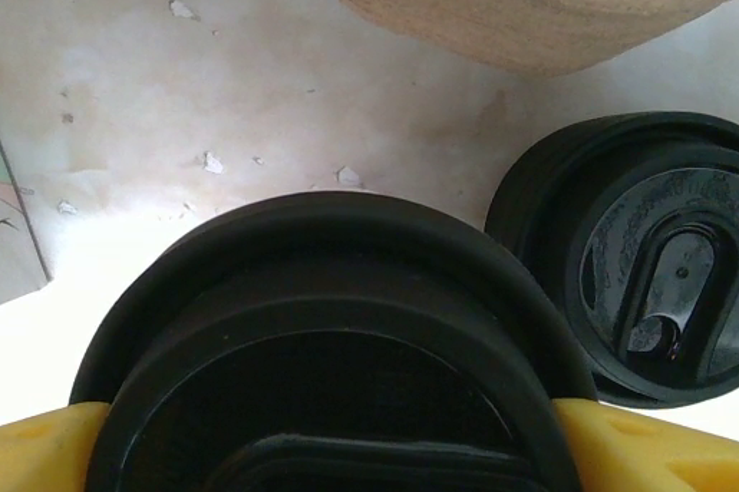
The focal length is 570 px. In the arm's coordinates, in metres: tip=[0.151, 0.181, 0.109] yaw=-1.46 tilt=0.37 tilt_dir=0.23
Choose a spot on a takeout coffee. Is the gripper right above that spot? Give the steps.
Takeout coffee: pixel (327, 352)
Where the gripper would land: (331, 428)
Gap right in the picture ≈ 0.000 m
Gap up in the picture ≈ 0.019 m
Picture right, in the arm's axes = (cos(yaw), sin(yaw)) = (cos(-1.46), sin(-1.46)) = (0.111, -0.994)
Picture up, in the arm's axes = (-sin(yaw), cos(yaw)) = (0.994, 0.111)
Move = gap right · picture right + gap up · picture up = 0.000 · (0.111, -0.994) + 0.019 · (0.994, 0.111) = (0.019, 0.002) m
Target = tip + move = (0.151, 0.181) + (0.019, 0.002) = (0.170, 0.183) m
Distance to move = √(0.019² + 0.002²) = 0.019 m
Lined up (within 0.02 m)? 0.019 < 0.02, so yes
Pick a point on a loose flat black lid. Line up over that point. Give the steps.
Loose flat black lid: pixel (673, 261)
Where the gripper would land: (331, 428)
Gap right in the picture ≈ 0.092 m
Gap up in the picture ≈ 0.017 m
Picture right, in the arm's axes = (cos(yaw), sin(yaw)) = (cos(-1.46), sin(-1.46)) = (0.111, -0.994)
Picture up, in the arm's axes = (-sin(yaw), cos(yaw)) = (0.994, 0.111)
Move = gap right · picture right + gap up · picture up = 0.092 · (0.111, -0.994) + 0.017 · (0.994, 0.111) = (0.027, -0.090) m
Target = tip + move = (0.151, 0.181) + (0.027, -0.090) = (0.178, 0.091) m
Distance to move = √(0.027² + (-0.090)²) = 0.094 m
Lined up before the move (within 0.02 m)? 0.094 ≥ 0.02, so no
